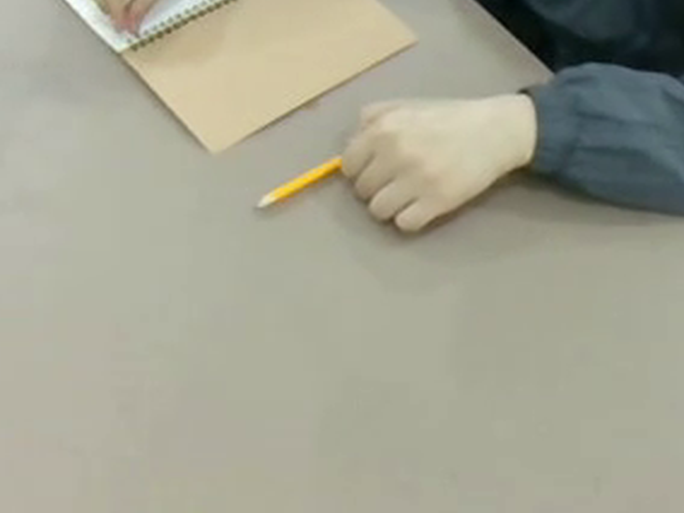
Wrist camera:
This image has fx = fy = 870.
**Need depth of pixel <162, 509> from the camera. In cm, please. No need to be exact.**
roughly 50 cm

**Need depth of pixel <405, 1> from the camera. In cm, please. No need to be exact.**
roughly 75 cm

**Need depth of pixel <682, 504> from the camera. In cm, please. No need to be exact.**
roughly 50 cm

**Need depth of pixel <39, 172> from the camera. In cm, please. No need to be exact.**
roughly 65 cm

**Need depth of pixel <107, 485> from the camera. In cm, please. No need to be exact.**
roughly 51 cm

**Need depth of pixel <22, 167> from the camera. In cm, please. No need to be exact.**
roughly 65 cm

